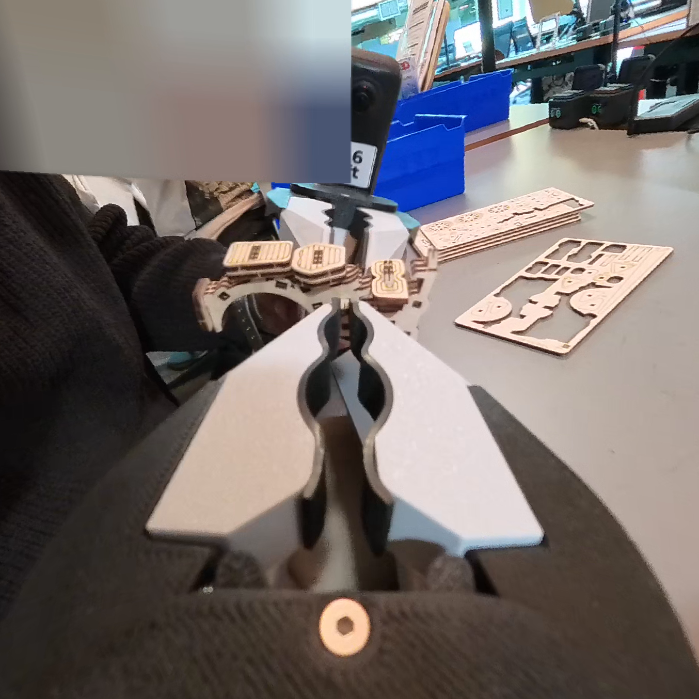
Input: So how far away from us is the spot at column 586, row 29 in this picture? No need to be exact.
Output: 2.18 m
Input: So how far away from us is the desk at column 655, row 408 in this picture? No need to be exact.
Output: 0.22 m
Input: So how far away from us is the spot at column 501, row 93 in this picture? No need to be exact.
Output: 0.98 m
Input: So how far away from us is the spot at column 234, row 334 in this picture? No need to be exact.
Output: 0.37 m
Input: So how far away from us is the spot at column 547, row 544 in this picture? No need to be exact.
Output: 0.06 m
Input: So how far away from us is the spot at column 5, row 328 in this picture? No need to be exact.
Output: 0.23 m
